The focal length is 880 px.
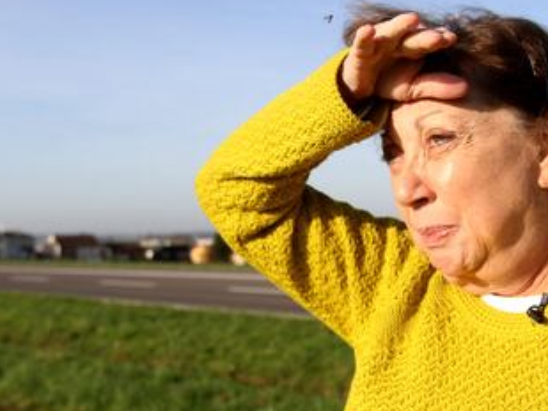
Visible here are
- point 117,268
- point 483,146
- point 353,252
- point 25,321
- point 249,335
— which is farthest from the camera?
point 117,268

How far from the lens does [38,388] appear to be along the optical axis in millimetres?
7515

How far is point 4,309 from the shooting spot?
14959 mm

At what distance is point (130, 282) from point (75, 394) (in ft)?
55.5

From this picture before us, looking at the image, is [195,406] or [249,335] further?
[249,335]

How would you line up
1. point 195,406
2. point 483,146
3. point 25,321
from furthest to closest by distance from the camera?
point 25,321, point 195,406, point 483,146

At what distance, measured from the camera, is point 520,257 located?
1454 millimetres

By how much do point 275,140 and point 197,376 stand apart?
633cm

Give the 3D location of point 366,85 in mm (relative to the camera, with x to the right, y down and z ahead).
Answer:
(162, -210, 1547)

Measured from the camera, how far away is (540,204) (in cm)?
146

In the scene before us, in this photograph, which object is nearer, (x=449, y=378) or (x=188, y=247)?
(x=449, y=378)

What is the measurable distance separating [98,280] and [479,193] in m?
24.3

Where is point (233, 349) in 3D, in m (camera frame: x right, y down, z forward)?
(-0.45, 1.59, 9.56)

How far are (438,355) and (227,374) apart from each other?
23.5ft

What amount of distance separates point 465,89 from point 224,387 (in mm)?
5845

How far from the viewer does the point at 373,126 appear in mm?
1588

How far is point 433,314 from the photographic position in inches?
62.5

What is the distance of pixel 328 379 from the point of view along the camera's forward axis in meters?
7.71

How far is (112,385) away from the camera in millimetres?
7192

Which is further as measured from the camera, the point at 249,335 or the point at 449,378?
the point at 249,335

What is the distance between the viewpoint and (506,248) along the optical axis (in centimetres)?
145

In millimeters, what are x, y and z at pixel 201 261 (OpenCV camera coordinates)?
(-3139, 2423, 37933)

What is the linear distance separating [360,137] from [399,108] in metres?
0.10
